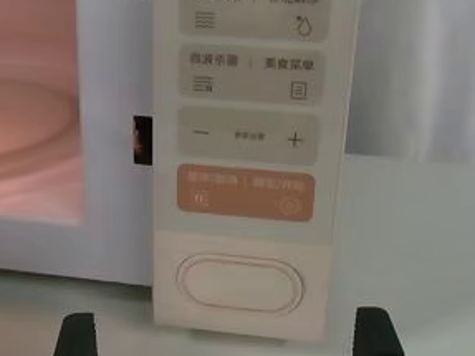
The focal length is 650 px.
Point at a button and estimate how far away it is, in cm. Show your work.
Location: (212, 279)
Edge pixels: (177, 276), (302, 289)
Size in pixels = √((302 − 177)² + (289 − 276)²) = 126 px
Physical size ≈ 5.7 cm
Depth = focal length × physical size / size in pixels = 650 × 5.7 / 126 = 29.4 cm
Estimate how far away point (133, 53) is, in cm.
26.6
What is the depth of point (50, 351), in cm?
30.9
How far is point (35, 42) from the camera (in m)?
0.590
